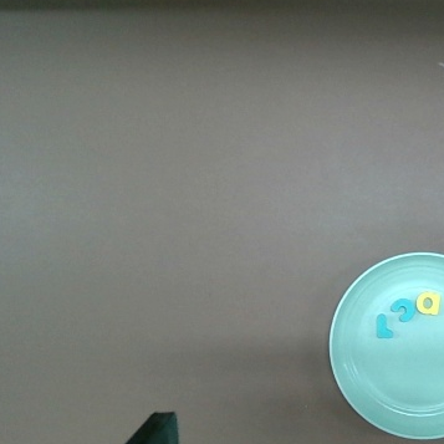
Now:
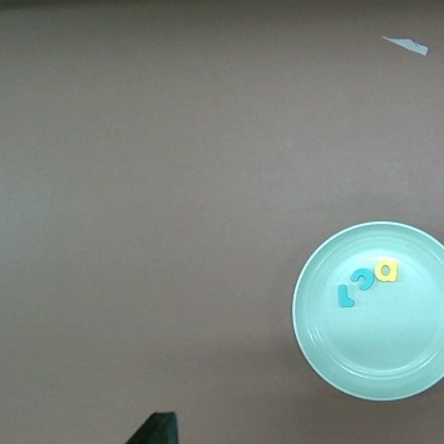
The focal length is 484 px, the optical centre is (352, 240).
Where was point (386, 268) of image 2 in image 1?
[428, 300]
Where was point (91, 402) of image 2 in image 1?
[111, 418]
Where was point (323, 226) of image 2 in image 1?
[366, 253]
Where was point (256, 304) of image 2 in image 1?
[291, 328]
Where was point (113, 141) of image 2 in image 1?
[155, 150]
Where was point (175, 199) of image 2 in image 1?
[215, 214]
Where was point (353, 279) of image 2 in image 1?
[393, 309]
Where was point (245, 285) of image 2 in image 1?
[280, 308]
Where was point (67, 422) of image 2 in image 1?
[85, 437]
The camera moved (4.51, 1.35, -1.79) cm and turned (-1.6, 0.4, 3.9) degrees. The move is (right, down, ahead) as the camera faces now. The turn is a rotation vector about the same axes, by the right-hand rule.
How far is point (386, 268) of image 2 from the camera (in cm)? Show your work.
Match in image 1: (428, 300)
Lens distortion: small
Corrected for the turn = (428, 300) rotated by (1.6, -0.4, -3.9) degrees = (428, 281)
Shift in x = 428 - 386 = 42 px
Pixels from centre = 428 - 352 = 76 px
Depth = (focal length * move right - pixels from centre * move ahead) / shift = (484 * 4.51 - 76 * (-1.79)) / 42 = (2182.84 - (-136.04)) / 42 = 2318.88 / 42 = 55.2 cm
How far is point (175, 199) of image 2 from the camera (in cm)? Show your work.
Match in image 1: (215, 214)
Lens distortion: small
Corrected for the turn = (215, 214) rotated by (1.6, -0.4, -3.9) degrees = (209, 210)
Shift in x = 209 - 175 = 34 px
Pixels from centre = 209 - 352 = -143 px
Depth = (focal length * move right - pixels from centre * move ahead) / shift = (484 * 4.51 - (-143) * (-1.79)) / 34 = (2182.84 - 255.97) / 34 = 1926.87 / 34 = 56.7 cm
